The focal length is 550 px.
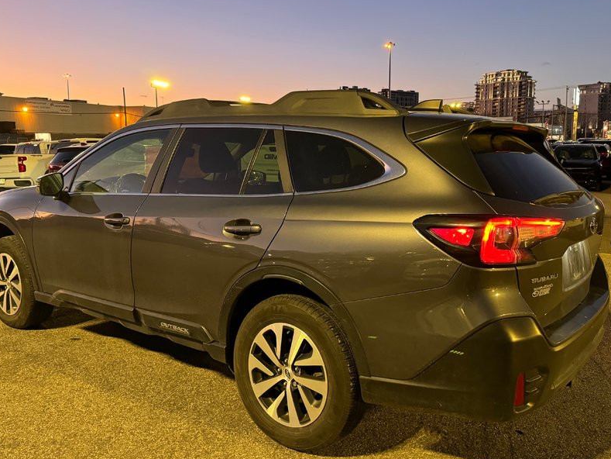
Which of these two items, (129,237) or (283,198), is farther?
(129,237)

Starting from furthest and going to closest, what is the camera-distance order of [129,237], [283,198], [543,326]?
[129,237]
[283,198]
[543,326]

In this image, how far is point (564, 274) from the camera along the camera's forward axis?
257cm

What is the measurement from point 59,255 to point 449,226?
3005 mm

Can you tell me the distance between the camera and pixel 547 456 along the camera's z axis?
2.80m

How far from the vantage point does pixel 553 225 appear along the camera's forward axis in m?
2.45

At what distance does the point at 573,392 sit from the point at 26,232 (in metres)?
4.12

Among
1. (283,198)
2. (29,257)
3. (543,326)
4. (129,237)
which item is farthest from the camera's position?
(29,257)

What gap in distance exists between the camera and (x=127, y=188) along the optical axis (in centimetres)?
375

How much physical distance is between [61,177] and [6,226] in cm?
76

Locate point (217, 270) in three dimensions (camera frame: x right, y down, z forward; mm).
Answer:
(-486, 223, 3038)

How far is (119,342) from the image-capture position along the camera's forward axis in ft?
14.5

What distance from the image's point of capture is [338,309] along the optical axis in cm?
258

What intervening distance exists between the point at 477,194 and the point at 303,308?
0.98 m

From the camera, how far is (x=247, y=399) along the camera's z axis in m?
3.01

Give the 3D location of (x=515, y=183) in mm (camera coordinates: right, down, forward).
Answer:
(996, -219, 2589)

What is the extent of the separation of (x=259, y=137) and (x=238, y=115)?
28 cm

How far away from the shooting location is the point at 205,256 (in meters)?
3.09

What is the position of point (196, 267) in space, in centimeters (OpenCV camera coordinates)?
(-62, 22, 314)

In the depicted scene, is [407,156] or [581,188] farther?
[581,188]

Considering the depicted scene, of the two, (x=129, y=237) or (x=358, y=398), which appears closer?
(x=358, y=398)

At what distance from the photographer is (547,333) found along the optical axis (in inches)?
95.6

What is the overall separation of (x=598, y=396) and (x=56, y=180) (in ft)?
13.2
